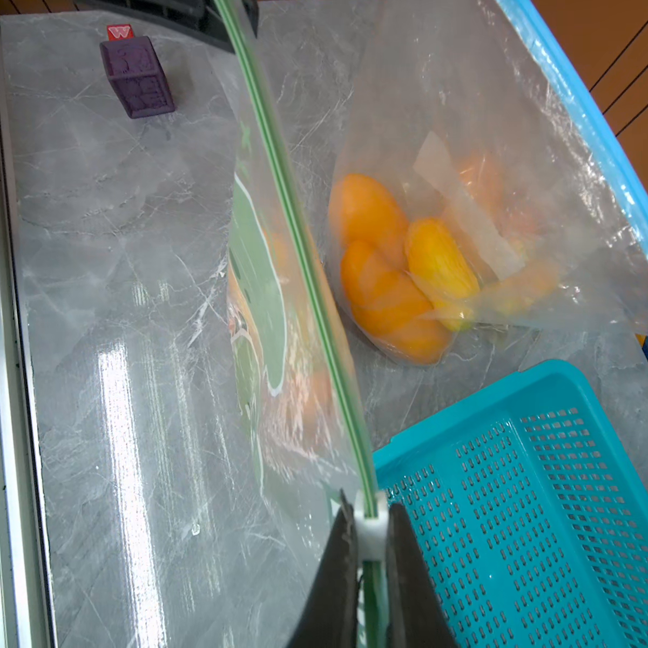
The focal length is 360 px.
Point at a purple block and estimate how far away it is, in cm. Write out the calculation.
Position in the image: (137, 75)
Endpoints: (111, 85), (161, 69)
Apparent span = √((161 − 111)² + (85 − 69)²) = 52 px
Actual span ≈ 6.0 cm
Distance from the camera = focal length × actual span / apparent span = 360 × 6.0 / 52 = 41.5 cm
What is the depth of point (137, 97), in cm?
44.0
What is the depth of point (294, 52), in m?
0.535
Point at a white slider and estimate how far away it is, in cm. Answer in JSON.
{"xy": [372, 527], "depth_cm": 8.3}
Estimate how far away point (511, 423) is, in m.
0.433
